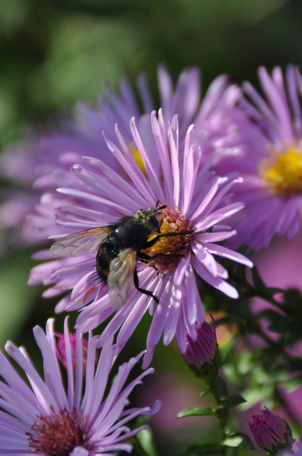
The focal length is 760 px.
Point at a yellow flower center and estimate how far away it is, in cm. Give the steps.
Position in the image: (171, 243)
Opposite edges: (160, 272), (179, 210)
Apparent size = √((179 − 160)² + (272 − 210)²) = 65 px
Real size ≈ 1.1 cm
Distance = focal length × real size ÷ apparent size = 760 × 1.1 ÷ 65 = 12.9 cm
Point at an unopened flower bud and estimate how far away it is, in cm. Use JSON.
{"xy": [203, 352], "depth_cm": 11.2}
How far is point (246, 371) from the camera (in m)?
0.134
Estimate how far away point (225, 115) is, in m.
0.154
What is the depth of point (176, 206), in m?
0.130
